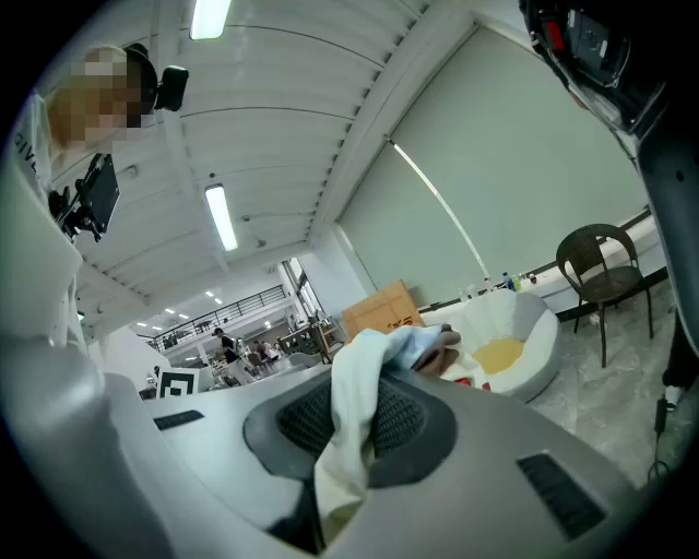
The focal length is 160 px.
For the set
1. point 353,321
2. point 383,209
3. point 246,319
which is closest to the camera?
point 383,209

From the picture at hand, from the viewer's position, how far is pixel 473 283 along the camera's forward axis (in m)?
1.636

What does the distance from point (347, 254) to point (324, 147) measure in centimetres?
184.6

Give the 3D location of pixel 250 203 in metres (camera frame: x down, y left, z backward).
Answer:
(-1.168, 1.543, -2.130)

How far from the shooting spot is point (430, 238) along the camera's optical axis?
1.892 metres

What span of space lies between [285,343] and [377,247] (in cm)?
312.4

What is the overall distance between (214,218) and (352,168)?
2.009 m

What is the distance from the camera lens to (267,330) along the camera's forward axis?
590.1 centimetres

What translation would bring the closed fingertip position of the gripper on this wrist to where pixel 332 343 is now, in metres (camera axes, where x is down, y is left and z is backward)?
(1.658, 0.533, -4.183)

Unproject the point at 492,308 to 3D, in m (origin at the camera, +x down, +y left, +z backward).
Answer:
(0.232, -1.159, -1.117)

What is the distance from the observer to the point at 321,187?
265.0cm

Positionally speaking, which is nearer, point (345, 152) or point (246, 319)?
point (345, 152)

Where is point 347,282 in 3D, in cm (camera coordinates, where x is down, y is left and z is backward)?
(3.5, 9.3, -333.8)

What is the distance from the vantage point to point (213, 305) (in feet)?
17.435

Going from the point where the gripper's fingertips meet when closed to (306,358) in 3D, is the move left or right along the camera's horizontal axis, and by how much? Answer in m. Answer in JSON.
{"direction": "left", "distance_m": 0.624}

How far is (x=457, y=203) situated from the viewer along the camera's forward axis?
1493mm

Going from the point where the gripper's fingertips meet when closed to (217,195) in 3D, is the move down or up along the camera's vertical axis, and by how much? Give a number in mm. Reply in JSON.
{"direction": "up", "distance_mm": 955}

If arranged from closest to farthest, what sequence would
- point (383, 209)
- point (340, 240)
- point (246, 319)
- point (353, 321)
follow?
point (383, 209) → point (340, 240) → point (353, 321) → point (246, 319)

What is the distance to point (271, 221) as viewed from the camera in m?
2.755

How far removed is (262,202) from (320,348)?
3357 millimetres

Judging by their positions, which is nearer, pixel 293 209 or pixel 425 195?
pixel 425 195

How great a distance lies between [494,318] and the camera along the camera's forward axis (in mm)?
1081

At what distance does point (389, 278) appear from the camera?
2695mm

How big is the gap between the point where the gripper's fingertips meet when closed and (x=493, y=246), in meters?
1.936

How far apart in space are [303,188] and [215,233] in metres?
1.573

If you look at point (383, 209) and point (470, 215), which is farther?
point (383, 209)

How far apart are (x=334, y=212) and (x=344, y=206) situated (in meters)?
0.232
